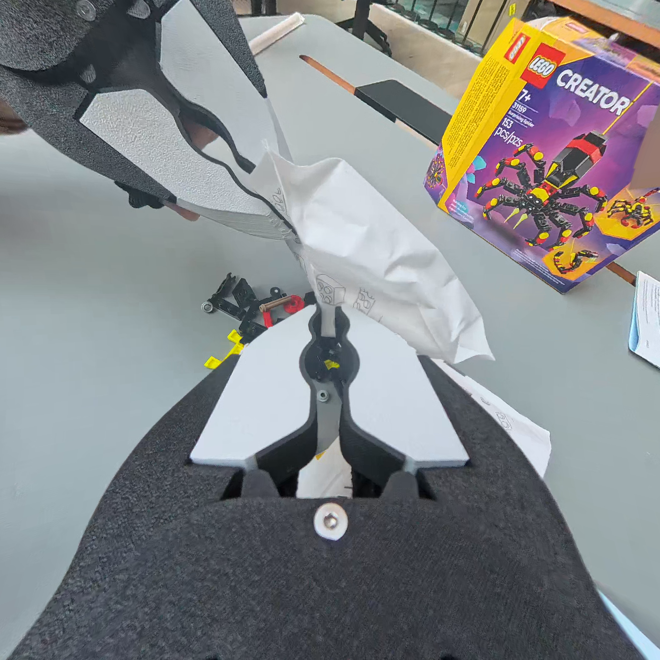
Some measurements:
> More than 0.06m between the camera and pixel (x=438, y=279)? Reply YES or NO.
YES
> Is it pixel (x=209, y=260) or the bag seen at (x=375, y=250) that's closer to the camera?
the bag seen at (x=375, y=250)
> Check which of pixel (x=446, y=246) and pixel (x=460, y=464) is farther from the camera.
pixel (x=446, y=246)
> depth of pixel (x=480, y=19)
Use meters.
2.893m
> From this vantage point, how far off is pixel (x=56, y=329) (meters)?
0.181m
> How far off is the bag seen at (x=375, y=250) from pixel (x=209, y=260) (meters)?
0.175m
